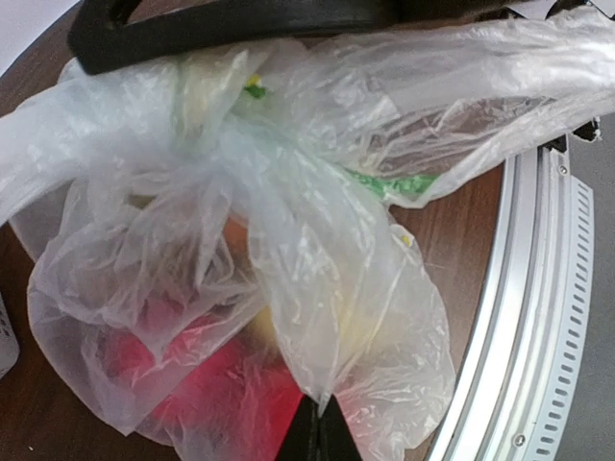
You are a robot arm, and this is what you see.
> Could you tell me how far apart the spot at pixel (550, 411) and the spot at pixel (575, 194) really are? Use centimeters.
22.4 centimeters
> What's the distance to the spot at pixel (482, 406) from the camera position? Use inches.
7.9 inches
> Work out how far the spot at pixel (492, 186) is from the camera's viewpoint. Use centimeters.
26.5 centimeters
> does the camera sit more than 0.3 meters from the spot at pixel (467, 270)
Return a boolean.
false
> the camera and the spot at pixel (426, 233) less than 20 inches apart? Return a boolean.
true
